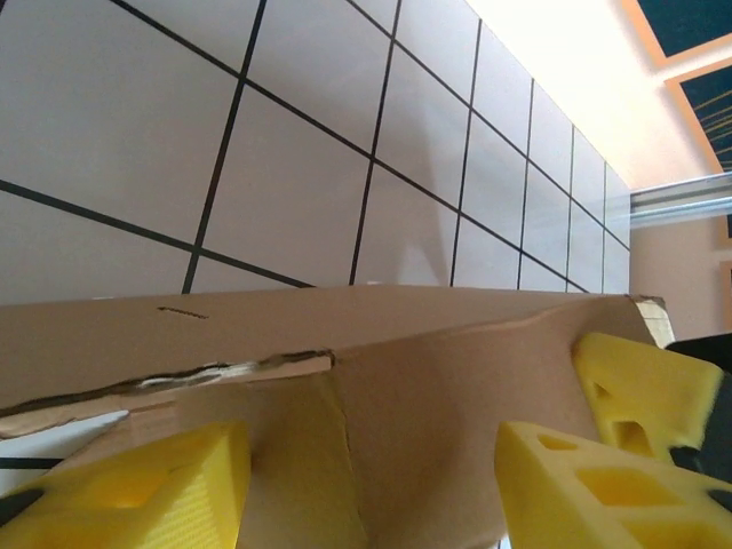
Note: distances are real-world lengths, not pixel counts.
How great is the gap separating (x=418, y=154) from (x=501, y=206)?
0.384ft

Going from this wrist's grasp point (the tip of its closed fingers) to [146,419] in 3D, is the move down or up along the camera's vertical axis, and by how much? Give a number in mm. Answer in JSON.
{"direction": "down", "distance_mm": 28}

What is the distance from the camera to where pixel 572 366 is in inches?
5.35

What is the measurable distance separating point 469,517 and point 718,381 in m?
0.09

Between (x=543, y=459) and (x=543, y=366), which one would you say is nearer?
(x=543, y=459)

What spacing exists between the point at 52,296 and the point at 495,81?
1.319 feet

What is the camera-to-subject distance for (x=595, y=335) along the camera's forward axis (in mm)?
143

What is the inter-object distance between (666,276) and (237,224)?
2.091 ft

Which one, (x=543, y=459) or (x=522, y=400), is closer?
(x=543, y=459)

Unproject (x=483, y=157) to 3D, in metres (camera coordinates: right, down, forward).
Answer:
(0.107, -0.107, 0.403)

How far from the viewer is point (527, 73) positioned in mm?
475

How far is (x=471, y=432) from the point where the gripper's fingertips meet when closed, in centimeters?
2.3

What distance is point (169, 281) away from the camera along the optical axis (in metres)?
0.21

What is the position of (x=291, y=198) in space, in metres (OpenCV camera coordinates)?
(-0.042, -0.045, 0.262)

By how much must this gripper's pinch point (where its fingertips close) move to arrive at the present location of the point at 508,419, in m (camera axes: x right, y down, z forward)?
(0.033, 0.000, 0.014)

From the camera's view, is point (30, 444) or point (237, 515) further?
point (30, 444)

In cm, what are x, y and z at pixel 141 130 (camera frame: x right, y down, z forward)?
(-10.3, -6.8, 20.8)

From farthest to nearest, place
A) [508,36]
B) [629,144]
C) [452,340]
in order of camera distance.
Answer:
[629,144] > [508,36] > [452,340]

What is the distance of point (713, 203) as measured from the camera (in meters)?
0.60

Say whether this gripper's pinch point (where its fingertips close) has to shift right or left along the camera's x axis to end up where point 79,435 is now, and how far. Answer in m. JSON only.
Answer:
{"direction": "left", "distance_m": 0.116}

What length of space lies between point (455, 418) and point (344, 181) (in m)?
0.22

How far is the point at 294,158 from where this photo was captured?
0.27m

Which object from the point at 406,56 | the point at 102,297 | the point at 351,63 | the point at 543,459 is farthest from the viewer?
the point at 406,56

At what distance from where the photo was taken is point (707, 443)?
117 mm

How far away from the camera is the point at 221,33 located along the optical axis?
240mm

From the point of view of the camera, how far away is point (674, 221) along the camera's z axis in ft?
2.12

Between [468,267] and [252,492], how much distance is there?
0.30 metres
